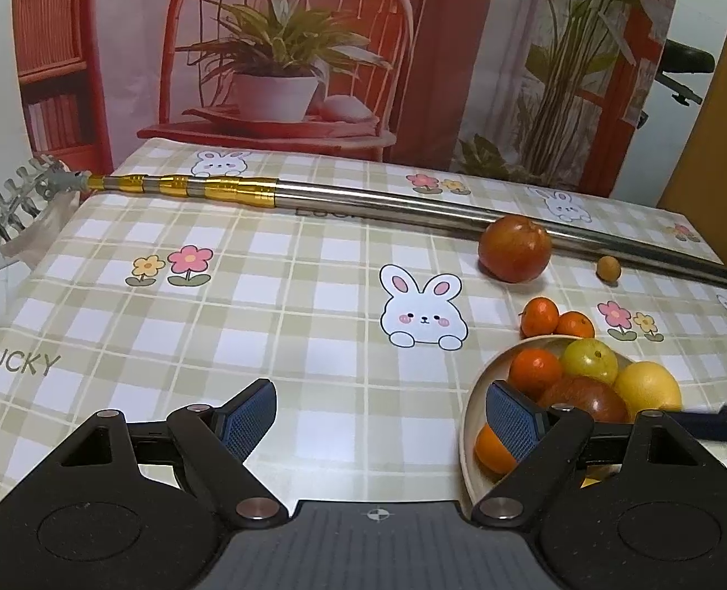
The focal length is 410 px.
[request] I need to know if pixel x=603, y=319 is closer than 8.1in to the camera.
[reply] no
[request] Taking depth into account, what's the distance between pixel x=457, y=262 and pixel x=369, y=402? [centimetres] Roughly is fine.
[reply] 18cm
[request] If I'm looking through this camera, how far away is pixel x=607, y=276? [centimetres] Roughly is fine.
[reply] 39cm
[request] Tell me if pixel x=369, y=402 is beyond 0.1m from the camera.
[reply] yes
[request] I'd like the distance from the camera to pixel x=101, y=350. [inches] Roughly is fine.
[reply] 10in
